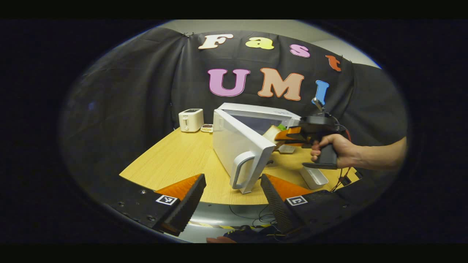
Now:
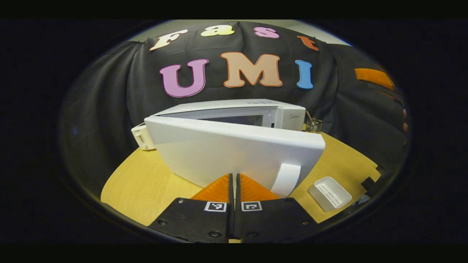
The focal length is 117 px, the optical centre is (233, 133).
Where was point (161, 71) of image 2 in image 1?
[209, 71]
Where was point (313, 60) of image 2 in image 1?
[332, 80]
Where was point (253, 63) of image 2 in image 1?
[283, 79]
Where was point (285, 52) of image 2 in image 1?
[310, 72]
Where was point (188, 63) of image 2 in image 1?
[234, 70]
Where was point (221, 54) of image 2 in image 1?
[261, 69]
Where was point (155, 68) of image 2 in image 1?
[202, 67]
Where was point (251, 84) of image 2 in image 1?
[277, 96]
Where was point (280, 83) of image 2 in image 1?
[298, 98]
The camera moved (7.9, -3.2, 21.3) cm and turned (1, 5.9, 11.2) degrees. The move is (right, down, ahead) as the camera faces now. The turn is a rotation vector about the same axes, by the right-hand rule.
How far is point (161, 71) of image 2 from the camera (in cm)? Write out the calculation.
Same point in image 1: (209, 71)
Lens distortion: too large to triangulate
Estimated depth ≈ 50.5 cm
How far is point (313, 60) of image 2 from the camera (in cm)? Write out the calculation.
Same point in image 1: (332, 80)
Lens distortion: too large to triangulate
Estimated depth ≈ 55.0 cm
